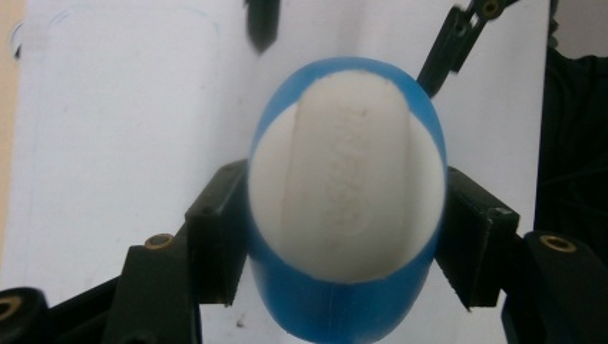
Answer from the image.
The z-distance from the camera to the spot at 582,149 is 35.2 centimetres.
The spot at 476,204 lies at roughly 7.6 centimetres from the camera.
The depth of the spot at 68,181 is 30.4 centimetres.
The spot at 363,306 is at a depth of 7.8 centimetres.
Between the spot at 352,324 and the spot at 159,293, the one that comes first in depth is the spot at 159,293.
From the viewpoint of this photo, the spot at 278,63 is 29.2 centimetres away.
